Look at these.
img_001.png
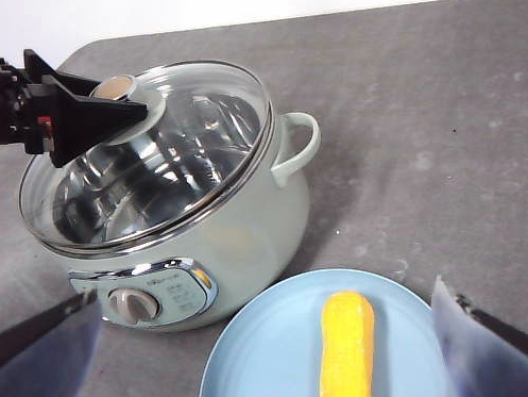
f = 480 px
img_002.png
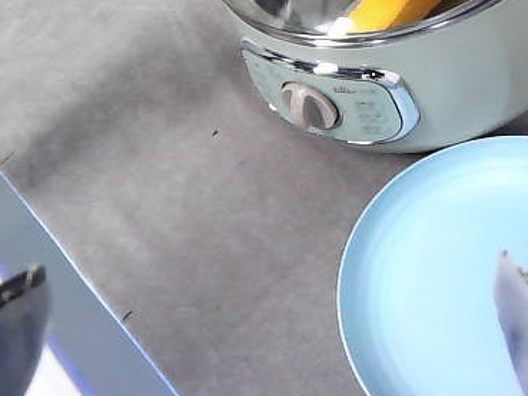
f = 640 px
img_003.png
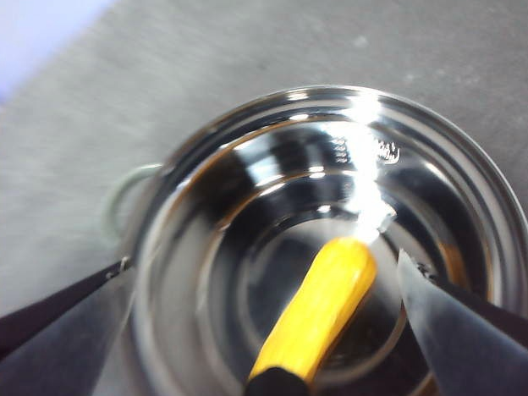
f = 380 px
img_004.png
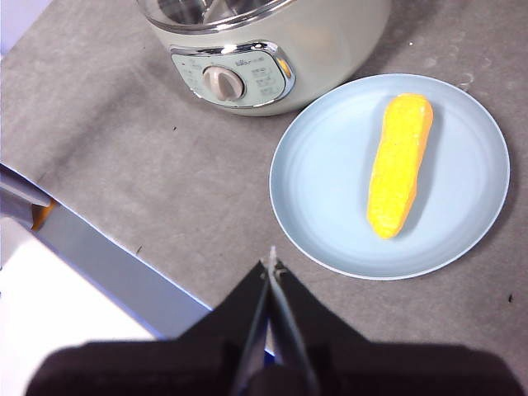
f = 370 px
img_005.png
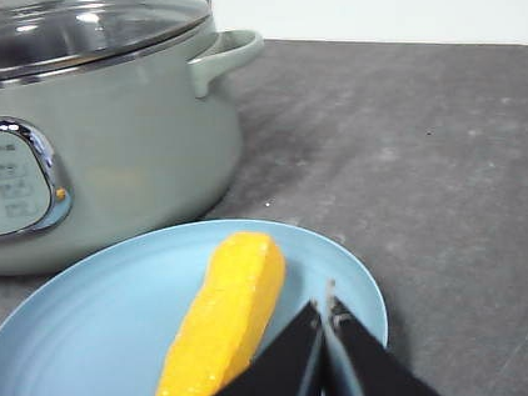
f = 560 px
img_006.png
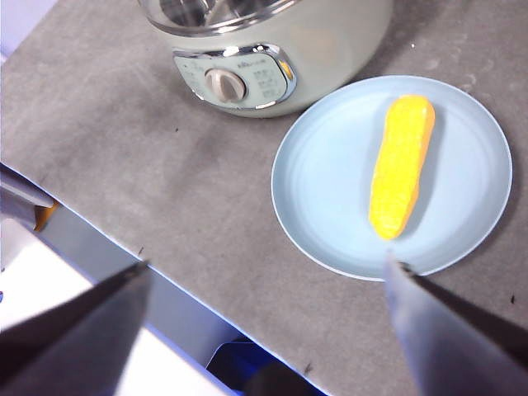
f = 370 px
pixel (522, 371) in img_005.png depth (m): 0.263
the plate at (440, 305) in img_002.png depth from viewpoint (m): 0.397
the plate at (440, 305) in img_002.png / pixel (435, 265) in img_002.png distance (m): 0.026
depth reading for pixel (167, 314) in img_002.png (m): 0.464
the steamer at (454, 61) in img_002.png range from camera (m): 0.348
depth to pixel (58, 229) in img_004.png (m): 1.469
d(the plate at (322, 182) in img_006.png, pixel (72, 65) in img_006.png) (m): 0.500
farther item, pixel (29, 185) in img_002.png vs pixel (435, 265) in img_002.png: pixel (29, 185) in img_002.png
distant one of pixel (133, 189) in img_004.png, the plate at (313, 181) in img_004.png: pixel (133, 189) in img_004.png
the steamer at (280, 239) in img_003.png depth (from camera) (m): 0.328
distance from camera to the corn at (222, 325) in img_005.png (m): 0.269
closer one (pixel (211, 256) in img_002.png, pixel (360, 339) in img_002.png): pixel (360, 339) in img_002.png
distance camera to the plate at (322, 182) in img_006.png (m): 0.363
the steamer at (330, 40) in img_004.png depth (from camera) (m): 0.332
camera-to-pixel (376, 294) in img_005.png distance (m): 0.291
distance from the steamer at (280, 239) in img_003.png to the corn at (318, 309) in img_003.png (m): 0.094
